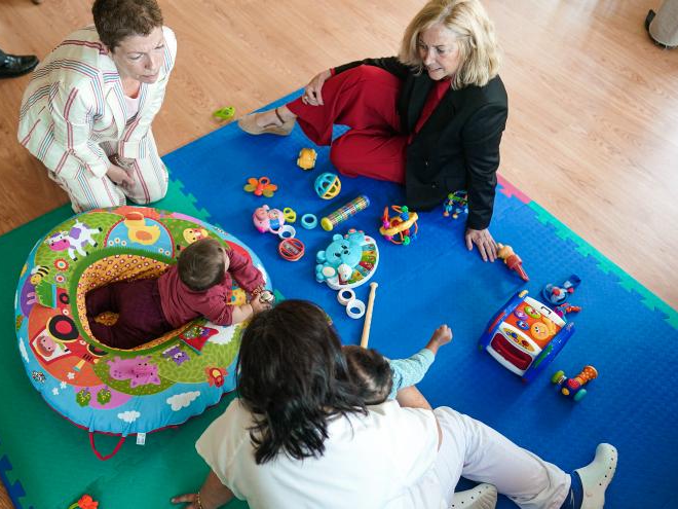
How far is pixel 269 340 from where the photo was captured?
3.57ft

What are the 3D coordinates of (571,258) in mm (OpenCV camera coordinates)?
(962, 17, 2443)

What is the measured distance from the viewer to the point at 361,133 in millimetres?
2483

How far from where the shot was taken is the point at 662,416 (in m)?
2.10

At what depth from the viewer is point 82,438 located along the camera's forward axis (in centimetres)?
184

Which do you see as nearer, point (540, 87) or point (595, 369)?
point (595, 369)

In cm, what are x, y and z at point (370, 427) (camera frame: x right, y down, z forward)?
(6, 36, 119)

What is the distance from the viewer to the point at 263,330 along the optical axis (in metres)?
1.10

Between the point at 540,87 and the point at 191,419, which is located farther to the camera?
the point at 540,87

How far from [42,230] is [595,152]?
2.57m

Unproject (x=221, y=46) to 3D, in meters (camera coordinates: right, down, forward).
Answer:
(-0.65, -1.15, 3.12)

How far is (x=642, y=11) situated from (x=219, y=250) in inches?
126

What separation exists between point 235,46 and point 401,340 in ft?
6.34

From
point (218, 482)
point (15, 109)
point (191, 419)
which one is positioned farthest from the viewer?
point (15, 109)

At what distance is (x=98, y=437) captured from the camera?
185cm

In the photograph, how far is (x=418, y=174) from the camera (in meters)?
2.39

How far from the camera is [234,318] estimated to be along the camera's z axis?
1943 mm

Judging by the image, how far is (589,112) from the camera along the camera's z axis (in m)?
3.04

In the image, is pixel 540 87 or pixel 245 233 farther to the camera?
pixel 540 87

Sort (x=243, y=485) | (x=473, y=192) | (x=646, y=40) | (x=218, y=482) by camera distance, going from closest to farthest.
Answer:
(x=243, y=485) → (x=218, y=482) → (x=473, y=192) → (x=646, y=40)

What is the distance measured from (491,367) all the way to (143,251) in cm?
134

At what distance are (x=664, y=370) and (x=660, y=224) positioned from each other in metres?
0.74

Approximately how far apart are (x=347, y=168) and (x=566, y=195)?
101 cm
